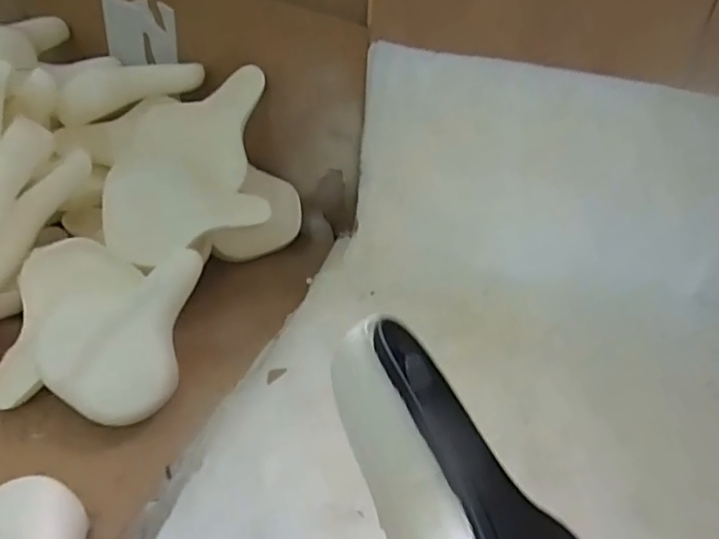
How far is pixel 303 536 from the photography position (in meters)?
0.622

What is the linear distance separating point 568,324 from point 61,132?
861 mm

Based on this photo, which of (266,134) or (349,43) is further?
(266,134)

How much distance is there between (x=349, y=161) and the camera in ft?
3.322

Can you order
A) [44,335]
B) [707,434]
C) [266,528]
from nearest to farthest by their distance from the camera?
1. [266,528]
2. [707,434]
3. [44,335]

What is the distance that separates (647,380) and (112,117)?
93.4 centimetres

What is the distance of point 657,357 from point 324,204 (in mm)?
601

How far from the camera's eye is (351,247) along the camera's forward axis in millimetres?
966

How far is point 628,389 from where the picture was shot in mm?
733

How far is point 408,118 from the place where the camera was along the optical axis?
33.99 inches

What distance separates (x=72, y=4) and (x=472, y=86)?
32.96 inches

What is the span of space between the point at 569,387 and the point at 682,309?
0.224 meters

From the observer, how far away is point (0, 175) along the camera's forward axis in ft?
2.699

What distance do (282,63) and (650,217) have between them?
0.609 m

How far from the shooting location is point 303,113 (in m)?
1.014

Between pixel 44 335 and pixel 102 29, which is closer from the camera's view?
pixel 44 335

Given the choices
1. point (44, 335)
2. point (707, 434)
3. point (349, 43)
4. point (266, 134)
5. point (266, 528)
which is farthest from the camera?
point (266, 134)

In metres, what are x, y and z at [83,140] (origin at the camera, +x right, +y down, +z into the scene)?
(-0.478, -0.224, 1.043)

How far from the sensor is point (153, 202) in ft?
3.015

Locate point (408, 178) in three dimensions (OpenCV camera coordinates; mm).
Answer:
(72, -132, 878)

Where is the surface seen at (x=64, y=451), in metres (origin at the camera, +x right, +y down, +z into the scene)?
(-0.392, 0.242, 0.800)

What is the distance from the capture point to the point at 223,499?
666 millimetres
